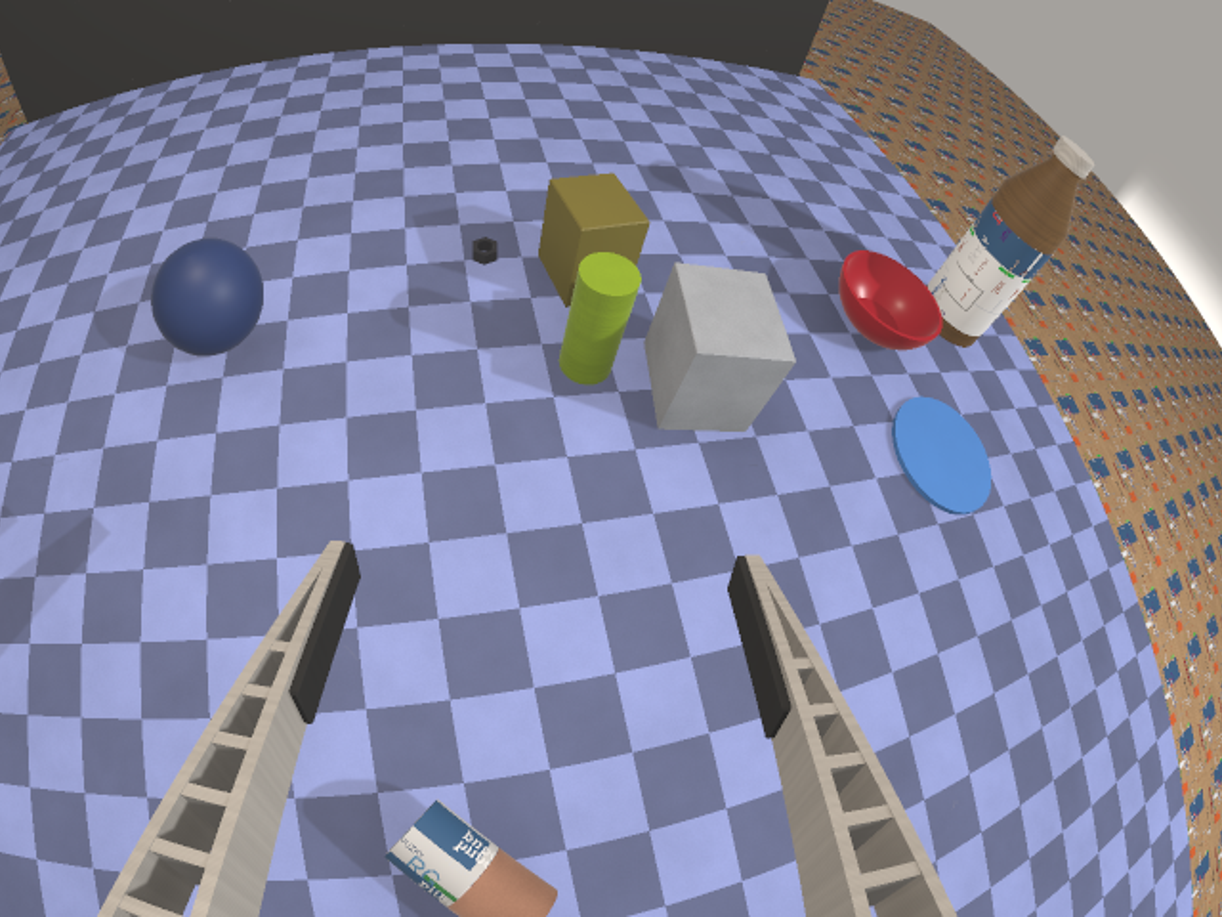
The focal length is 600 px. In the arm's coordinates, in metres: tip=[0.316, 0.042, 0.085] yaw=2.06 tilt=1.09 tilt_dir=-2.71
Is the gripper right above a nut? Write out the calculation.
Nut: at (482, 247)
Where the gripper would land if it went straight down: (503, 682)
Gap right in the picture ~ -0.031 m
Gap up in the picture ~ 0.263 m
Picture right, in the arm's axes = (cos(yaw), sin(yaw)) = (cos(2.06), sin(2.06)) = (-0.470, 0.883)
Picture up, in the arm's axes = (-sin(yaw), cos(yaw)) = (-0.883, -0.470)
Move = gap right * picture right + gap up * picture up = -0.031 * (-0.470, 0.883) + 0.263 * (-0.883, -0.470) = (-0.218, -0.151) m
Goal = tip + move = (0.316, 0.042) + (-0.218, -0.151) = (0.098, -0.109) m
Distance to move = sqrt((-0.218)**2 + (-0.151)**2) = 0.265 m
Lined up (within 0.02 m)? 0.265 >= 0.02, so no
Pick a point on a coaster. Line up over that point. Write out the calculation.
Coaster: at (942, 455)
Where the gripper would land if it went straight down: (503, 682)
Gap right in the picture ~ 0.277 m
Gap up in the picture ~ 0.137 m
Picture right, in the arm's axes = (cos(yaw), sin(yaw)) = (cos(2.06), sin(2.06)) = (-0.470, 0.883)
Picture up, in the arm's axes = (-sin(yaw), cos(yaw)) = (-0.883, -0.470)
Move = gap right * picture right + gap up * picture up = 0.277 * (-0.470, 0.883) + 0.137 * (-0.883, -0.470) = (-0.251, 0.180) m
Goal = tip + move = (0.316, 0.042) + (-0.251, 0.180) = (0.065, 0.222) m
Distance to move = sqrt((-0.251)**2 + 0.180**2) = 0.309 m
Lined up already (within 0.02 m)? 0.309 >= 0.02, so no
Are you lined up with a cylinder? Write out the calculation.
Cylinder: at (598, 316)
Where the gripper would land if it went straight down: (503, 682)
Gap right in the picture ~ 0.033 m
Gap up in the picture ~ 0.162 m
Picture right, in the arm's axes = (cos(yaw), sin(yaw)) = (cos(2.06), sin(2.06)) = (-0.470, 0.883)
Picture up, in the arm's axes = (-sin(yaw), cos(yaw)) = (-0.883, -0.470)
Move = gap right * picture right + gap up * picture up = 0.033 * (-0.470, 0.883) + 0.162 * (-0.883, -0.470) = (-0.159, -0.047) m
Goal = tip + move = (0.316, 0.042) + (-0.159, -0.047) = (0.157, -0.005) m
Distance to move = sqrt((-0.159)**2 + (-0.047)**2) = 0.166 m
Lined up (within 0.02 m)? 0.166 >= 0.02, so no
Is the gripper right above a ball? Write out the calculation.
Ball: at (207, 297)
Where the gripper would land if it went straight down: (503, 682)
Gap right in the picture ~ -0.165 m
Gap up in the picture ~ 0.160 m
Picture right, in the arm's axes = (cos(yaw), sin(yaw)) = (cos(2.06), sin(2.06)) = (-0.470, 0.883)
Picture up, in the arm's axes = (-sin(yaw), cos(yaw)) = (-0.883, -0.470)
Move = gap right * picture right + gap up * picture up = -0.165 * (-0.470, 0.883) + 0.160 * (-0.883, -0.470) = (-0.064, -0.221) m
Goal = tip + move = (0.316, 0.042) + (-0.064, -0.221) = (0.252, -0.179) m
Distance to move = sqrt((-0.064)**2 + (-0.221)**2) = 0.230 m
Lined up (within 0.02 m)? 0.230 >= 0.02, so no
